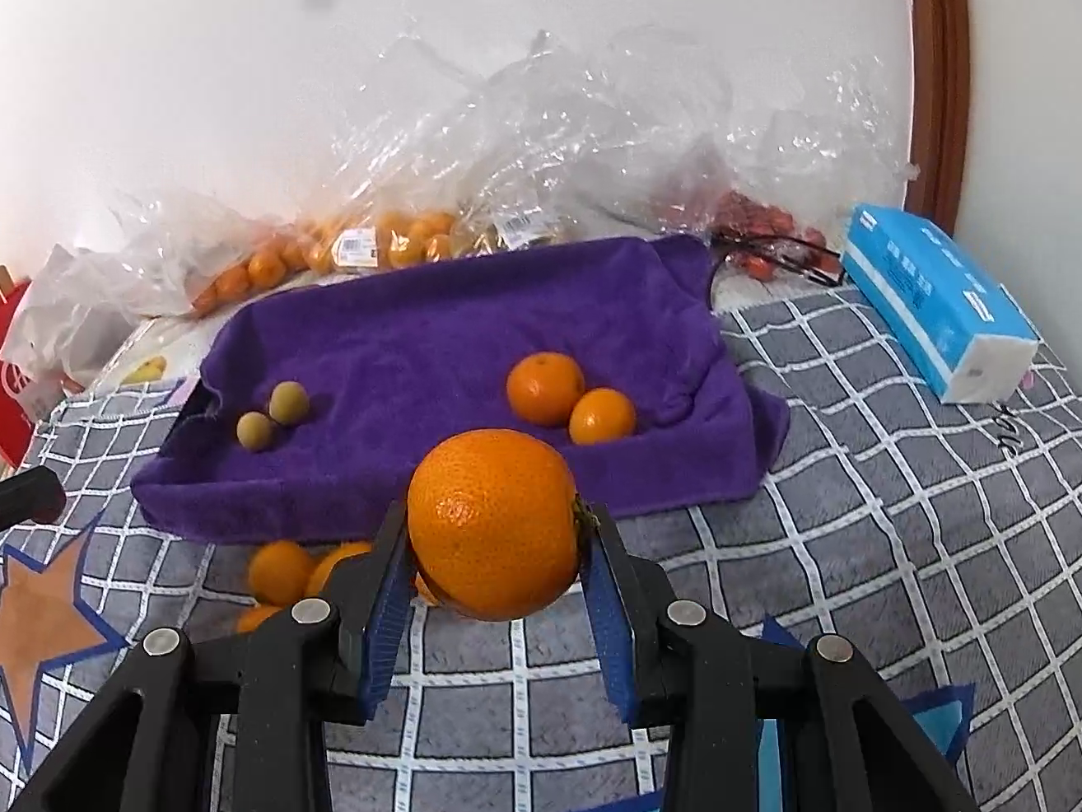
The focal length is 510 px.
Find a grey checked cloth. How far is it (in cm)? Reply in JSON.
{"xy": [875, 519], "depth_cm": 17.6}
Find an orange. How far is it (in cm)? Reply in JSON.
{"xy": [491, 501], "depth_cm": 9.6}
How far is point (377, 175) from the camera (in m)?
0.442
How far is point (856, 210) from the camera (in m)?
0.290
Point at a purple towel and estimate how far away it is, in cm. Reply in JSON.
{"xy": [404, 359], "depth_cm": 34.2}
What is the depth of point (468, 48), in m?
0.419
